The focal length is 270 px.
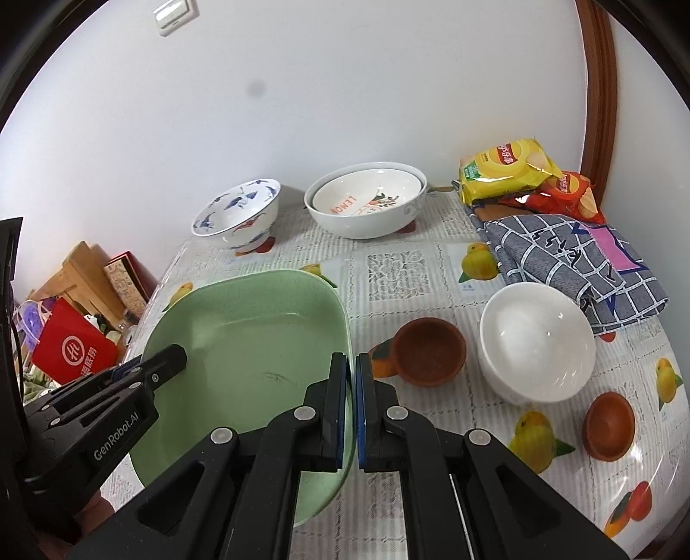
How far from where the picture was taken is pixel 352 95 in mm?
375

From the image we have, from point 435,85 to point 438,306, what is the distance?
1.284 ft

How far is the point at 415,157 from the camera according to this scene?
0.46 m

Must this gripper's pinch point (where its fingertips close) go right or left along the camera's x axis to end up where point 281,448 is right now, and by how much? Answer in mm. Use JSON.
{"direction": "left", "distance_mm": 19}

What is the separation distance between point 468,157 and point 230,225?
0.49 m

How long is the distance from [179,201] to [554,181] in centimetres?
79.1

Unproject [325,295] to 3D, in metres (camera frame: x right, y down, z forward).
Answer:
(-0.014, 0.001, 0.151)

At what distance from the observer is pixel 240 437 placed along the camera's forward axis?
2.67 inches

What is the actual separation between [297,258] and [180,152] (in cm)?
38.3

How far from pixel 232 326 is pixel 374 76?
452 mm

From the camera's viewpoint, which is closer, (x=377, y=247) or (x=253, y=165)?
(x=377, y=247)

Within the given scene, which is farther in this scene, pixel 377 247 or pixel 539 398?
pixel 377 247

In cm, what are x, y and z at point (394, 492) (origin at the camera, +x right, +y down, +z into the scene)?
(3.8, 17.1, 18.0)

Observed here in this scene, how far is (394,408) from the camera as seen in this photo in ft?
0.26

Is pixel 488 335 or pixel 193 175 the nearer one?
pixel 488 335

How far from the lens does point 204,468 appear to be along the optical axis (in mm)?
52

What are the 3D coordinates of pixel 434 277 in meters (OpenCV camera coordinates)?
(0.109, -0.021, 0.331)

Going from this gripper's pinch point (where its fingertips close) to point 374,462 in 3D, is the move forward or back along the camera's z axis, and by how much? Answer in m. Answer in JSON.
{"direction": "back", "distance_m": 0.066}

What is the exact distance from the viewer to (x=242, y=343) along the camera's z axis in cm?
17.0

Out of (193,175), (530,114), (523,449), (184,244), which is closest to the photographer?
(523,449)

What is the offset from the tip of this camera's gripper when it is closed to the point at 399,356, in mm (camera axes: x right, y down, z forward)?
(45, 23, 115)

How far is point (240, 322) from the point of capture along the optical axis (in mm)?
178

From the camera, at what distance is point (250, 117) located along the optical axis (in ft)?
1.31

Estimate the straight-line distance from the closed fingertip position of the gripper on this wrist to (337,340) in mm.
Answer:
24

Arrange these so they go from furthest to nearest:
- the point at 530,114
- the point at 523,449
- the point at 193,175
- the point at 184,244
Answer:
the point at 184,244 → the point at 193,175 → the point at 530,114 → the point at 523,449

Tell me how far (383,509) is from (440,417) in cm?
10.2

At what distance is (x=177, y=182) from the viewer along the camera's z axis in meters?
0.48
